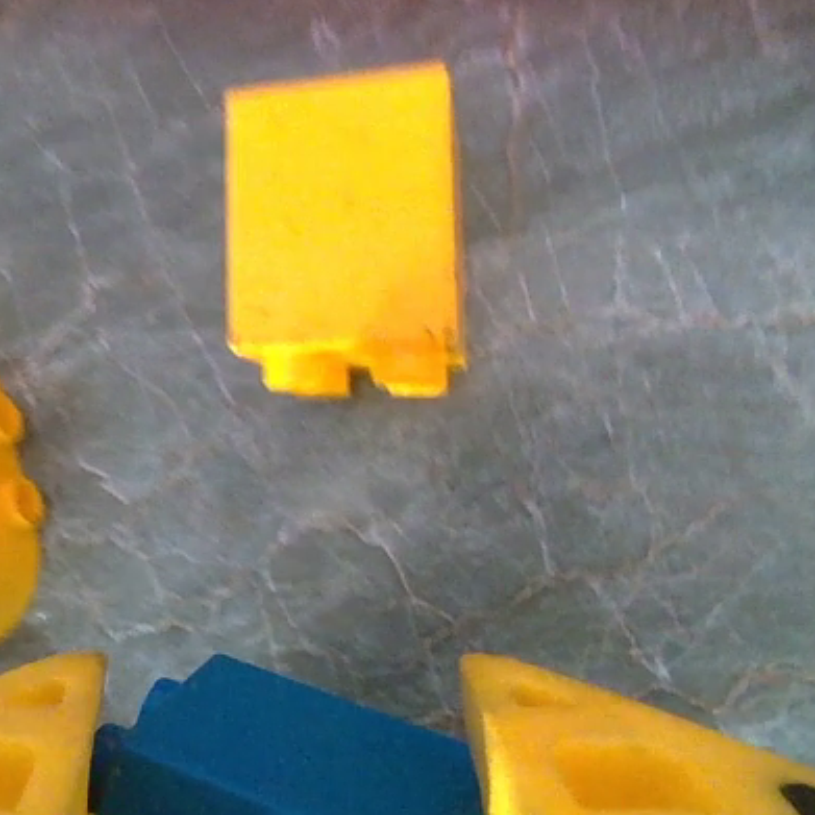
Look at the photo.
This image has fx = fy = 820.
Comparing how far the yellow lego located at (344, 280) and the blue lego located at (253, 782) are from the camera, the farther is the yellow lego.
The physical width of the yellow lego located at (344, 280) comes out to 1.3 inches.
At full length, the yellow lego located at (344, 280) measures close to 2.0 inches.
